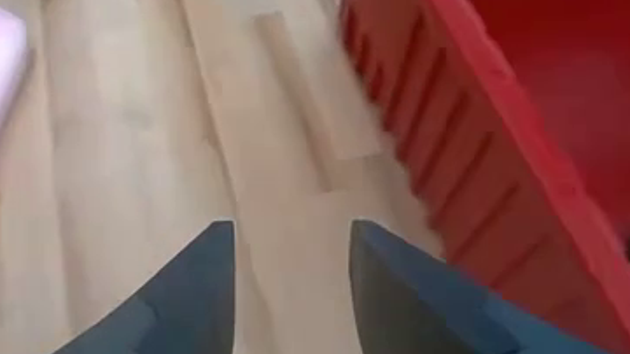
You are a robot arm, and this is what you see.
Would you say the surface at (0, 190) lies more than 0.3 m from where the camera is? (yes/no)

yes

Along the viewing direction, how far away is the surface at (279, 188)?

0.466 m

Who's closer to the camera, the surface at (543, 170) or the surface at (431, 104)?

the surface at (543, 170)

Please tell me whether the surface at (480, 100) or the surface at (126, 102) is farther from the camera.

the surface at (126, 102)

